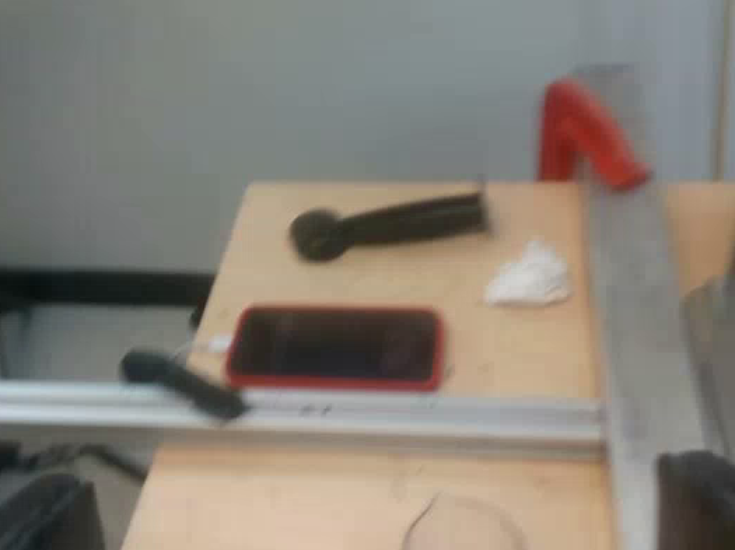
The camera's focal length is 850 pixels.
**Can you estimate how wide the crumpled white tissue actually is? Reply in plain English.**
Probably around 49 millimetres.

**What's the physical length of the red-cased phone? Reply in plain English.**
151 millimetres or so.

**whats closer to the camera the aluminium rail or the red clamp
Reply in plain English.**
Looks like the aluminium rail.

